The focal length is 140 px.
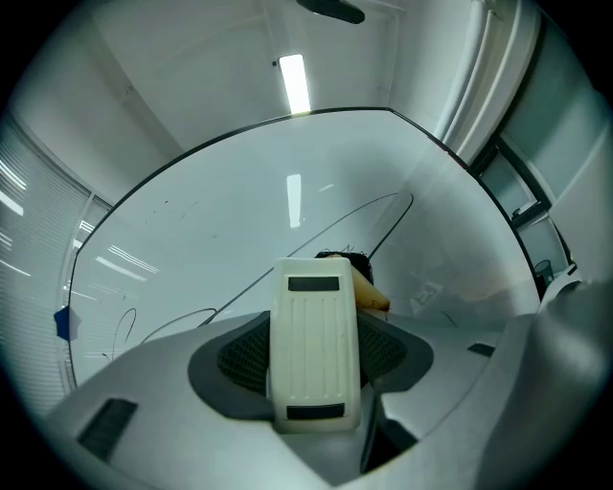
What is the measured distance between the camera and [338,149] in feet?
0.63

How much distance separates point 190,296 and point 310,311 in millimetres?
116

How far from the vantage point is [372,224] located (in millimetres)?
137

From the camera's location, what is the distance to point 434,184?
165 mm

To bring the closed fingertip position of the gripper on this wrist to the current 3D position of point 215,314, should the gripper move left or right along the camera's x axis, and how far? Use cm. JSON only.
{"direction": "left", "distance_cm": 8.7}

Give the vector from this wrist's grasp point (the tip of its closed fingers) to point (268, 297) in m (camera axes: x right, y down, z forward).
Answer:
(-0.039, -0.010, 0.001)

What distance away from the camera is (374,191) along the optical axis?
155 millimetres

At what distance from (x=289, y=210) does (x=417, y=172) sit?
198 mm

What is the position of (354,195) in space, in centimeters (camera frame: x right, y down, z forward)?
(5.3, -5.3, 15.2)

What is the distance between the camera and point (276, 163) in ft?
0.58

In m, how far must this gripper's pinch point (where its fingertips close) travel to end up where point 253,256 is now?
0.07

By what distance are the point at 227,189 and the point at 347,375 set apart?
213 mm

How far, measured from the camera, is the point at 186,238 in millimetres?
133

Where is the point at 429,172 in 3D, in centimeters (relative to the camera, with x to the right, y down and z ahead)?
(19.3, -11.2, 17.5)

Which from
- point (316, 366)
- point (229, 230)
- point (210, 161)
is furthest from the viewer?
point (210, 161)

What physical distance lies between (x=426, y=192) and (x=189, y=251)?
29.7cm

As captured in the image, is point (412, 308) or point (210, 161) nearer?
point (412, 308)

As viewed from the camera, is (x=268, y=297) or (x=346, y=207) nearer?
(x=268, y=297)

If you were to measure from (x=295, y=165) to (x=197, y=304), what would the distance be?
0.628 ft

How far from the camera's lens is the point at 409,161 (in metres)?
0.18

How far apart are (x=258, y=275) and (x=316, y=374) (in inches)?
3.35

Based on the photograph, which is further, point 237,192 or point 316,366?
point 237,192

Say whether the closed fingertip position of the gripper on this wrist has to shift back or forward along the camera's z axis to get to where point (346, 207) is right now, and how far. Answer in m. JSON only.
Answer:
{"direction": "forward", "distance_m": 0.036}

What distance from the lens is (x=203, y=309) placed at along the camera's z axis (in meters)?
0.10

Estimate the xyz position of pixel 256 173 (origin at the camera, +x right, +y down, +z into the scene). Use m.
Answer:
(-0.066, -0.090, 0.170)

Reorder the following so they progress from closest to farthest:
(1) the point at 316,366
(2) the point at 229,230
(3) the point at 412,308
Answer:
1. (1) the point at 316,366
2. (3) the point at 412,308
3. (2) the point at 229,230

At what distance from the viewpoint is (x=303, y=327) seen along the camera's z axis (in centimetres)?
7.3
